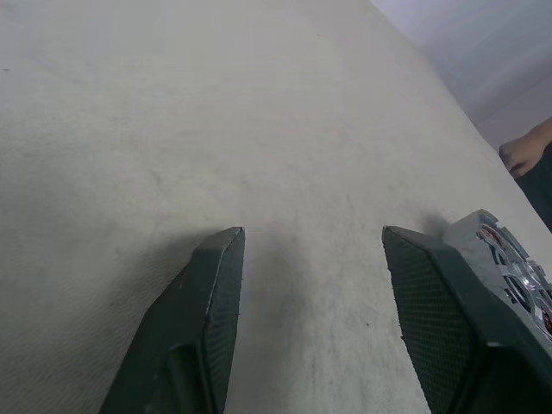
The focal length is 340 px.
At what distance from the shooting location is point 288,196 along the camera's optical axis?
0.14 meters

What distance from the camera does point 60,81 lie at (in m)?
0.10

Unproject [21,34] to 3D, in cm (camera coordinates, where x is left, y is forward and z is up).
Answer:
(7.8, 10.3, 5.4)

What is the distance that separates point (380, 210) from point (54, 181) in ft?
0.50

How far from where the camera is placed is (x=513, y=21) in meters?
0.86

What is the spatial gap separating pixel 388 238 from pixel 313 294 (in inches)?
1.30

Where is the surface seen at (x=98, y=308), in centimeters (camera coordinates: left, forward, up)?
(4.0, 7.6, -2.2)

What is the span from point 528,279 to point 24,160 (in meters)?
0.25

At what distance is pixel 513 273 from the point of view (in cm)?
18.8

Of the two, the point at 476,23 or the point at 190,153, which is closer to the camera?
the point at 190,153

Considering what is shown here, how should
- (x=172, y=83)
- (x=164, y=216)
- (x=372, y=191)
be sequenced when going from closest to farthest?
(x=164, y=216) → (x=172, y=83) → (x=372, y=191)

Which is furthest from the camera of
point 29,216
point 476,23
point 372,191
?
point 476,23

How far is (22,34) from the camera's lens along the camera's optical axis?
104 millimetres

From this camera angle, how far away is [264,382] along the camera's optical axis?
0.298 feet

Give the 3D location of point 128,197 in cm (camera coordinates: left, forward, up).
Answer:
(4.1, 9.6, 0.3)

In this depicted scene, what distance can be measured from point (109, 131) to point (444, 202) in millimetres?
246

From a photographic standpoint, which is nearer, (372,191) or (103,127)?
(103,127)

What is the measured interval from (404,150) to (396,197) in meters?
0.08

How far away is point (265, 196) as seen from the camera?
13.4cm

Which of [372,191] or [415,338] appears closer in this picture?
[415,338]

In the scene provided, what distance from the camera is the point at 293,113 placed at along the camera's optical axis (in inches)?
7.27

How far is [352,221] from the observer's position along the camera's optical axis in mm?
164
